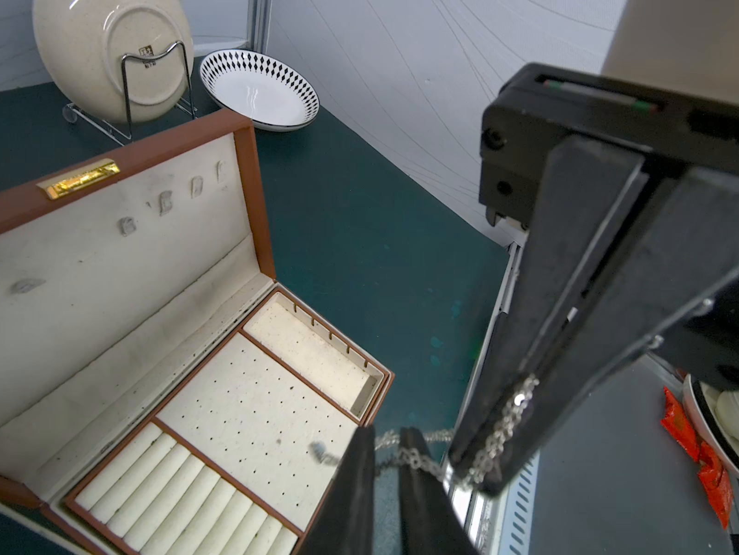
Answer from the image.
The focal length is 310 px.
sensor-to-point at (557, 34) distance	446 mm
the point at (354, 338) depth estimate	422 mm
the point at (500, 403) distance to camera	64 mm
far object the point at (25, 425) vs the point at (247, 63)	the point at (247, 63)
